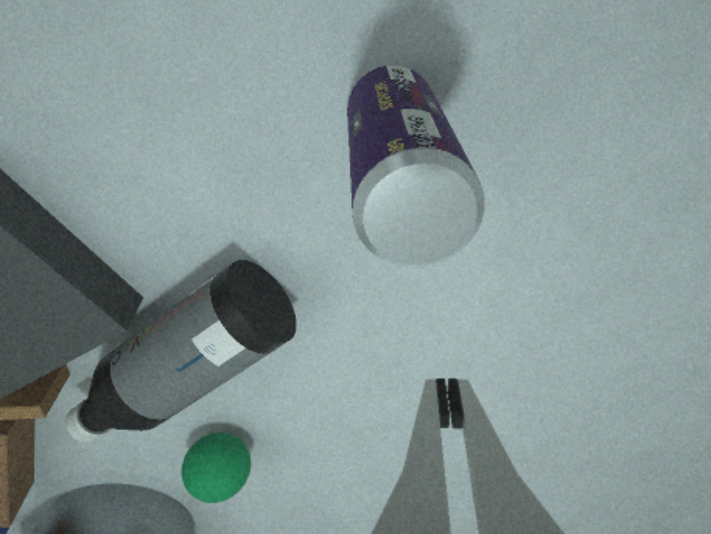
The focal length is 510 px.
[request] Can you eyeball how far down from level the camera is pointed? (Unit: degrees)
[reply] 55
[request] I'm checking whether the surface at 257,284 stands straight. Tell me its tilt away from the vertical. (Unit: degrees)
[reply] 0
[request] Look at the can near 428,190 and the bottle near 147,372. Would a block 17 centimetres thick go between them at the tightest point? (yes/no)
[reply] No.
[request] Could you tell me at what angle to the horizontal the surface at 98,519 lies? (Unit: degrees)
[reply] 84
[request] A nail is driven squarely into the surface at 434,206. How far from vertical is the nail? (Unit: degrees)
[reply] 0
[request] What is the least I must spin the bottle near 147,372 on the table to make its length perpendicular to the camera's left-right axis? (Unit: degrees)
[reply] 54
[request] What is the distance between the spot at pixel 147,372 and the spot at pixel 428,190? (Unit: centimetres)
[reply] 24
